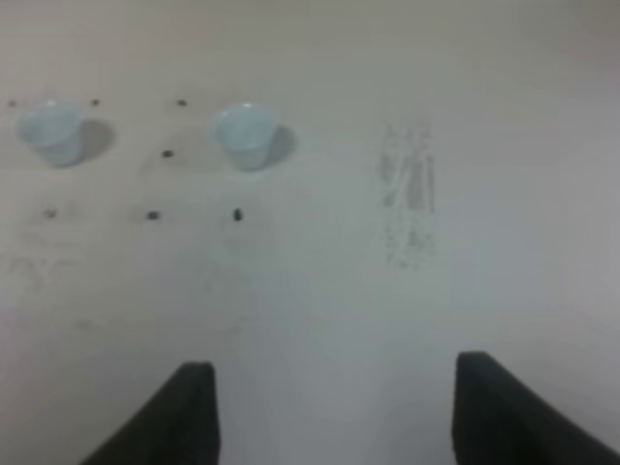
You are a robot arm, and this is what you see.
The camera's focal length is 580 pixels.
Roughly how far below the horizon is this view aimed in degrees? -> 51
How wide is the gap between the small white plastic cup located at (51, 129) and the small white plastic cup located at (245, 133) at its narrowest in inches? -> 4
